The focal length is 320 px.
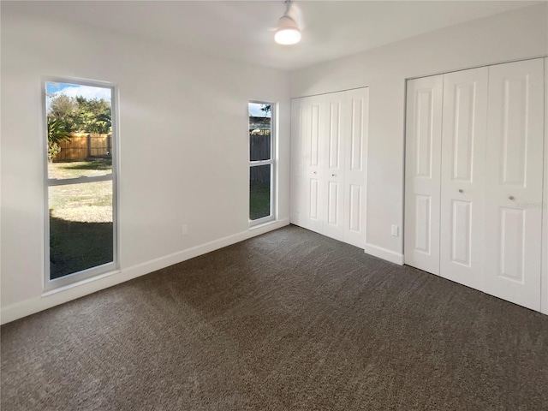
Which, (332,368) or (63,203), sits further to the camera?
(63,203)

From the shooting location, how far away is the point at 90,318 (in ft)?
8.69

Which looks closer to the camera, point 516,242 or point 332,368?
point 332,368

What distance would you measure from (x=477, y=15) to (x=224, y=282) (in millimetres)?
3437

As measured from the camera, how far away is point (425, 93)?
337cm

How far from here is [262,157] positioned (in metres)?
5.01

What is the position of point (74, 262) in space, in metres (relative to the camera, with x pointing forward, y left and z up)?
(3.08, 1.94, -0.55)

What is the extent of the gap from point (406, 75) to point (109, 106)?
10.3 ft

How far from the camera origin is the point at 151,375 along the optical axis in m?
1.98

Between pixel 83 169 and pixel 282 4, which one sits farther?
pixel 83 169

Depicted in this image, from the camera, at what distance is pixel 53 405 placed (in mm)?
1763

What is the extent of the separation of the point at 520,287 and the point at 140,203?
375 cm

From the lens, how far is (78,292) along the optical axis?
299 centimetres

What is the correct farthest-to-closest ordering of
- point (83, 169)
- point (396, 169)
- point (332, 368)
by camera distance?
point (396, 169) → point (83, 169) → point (332, 368)

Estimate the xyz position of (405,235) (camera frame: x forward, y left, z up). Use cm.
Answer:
(370, -154, -35)

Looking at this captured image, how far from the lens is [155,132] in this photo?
137 inches

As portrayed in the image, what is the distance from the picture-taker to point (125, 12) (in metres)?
2.65

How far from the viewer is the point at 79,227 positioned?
3092 millimetres

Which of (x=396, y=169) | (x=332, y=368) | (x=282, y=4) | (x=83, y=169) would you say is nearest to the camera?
(x=332, y=368)

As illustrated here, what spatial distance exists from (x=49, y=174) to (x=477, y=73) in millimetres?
4016

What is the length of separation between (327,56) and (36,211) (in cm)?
365

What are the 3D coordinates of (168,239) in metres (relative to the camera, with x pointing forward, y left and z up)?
(3.74, 1.25, -0.40)

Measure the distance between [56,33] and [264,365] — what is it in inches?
125
